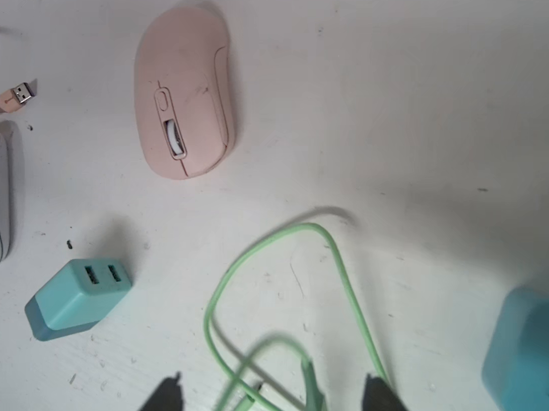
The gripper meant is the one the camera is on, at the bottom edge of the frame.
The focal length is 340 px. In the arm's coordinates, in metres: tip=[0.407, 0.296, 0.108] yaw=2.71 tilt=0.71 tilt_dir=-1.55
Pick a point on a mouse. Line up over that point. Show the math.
Mouse: pixel (183, 104)
Spot straight below the gripper: (336, 334)
Error right in the picture ≈ -0.079 m
Error up in the picture ≈ 0.118 m
Picture right, in the arm's axes = (cos(yaw), sin(yaw)) = (cos(2.71), sin(2.71)) = (-0.908, 0.418)
Picture up, in the arm's axes = (-sin(yaw), cos(yaw)) = (-0.418, -0.908)
Move = error right * picture right + error up * picture up = -0.079 * (-0.908, 0.418) + 0.118 * (-0.418, -0.908) = (0.022, -0.140) m
New position = tip + move = (0.407, 0.296) + (0.022, -0.140) = (0.429, 0.156) m
Length of the move = sqrt(0.022^2 + (-0.140)^2) = 0.142 m
Lined up to begin with (within 0.02 m)? 0.142 >= 0.02, so no
